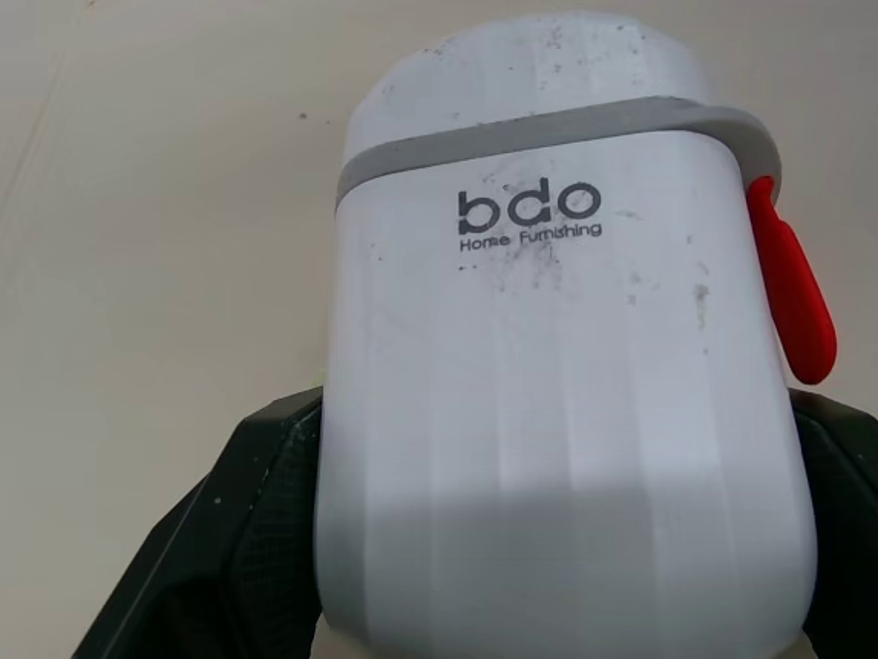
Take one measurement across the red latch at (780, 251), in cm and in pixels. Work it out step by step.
Physical span ~ 3.1 cm
Edge pixels: (757, 181), (823, 379)
Span in the image = sqrt((823 - 757)**2 + (379 - 181)**2) = 209 px
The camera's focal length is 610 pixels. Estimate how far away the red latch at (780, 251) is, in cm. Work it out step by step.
Distance = focal length * physical span / span in the image = 610 * 3.1 / 209 = 9.0 cm
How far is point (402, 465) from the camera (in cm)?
6.6
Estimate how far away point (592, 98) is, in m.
0.085
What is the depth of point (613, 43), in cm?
9.0
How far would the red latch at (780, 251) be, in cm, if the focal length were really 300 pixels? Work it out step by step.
Distance = focal length * physical span / span in the image = 300 * 3.1 / 209 = 4.4 cm
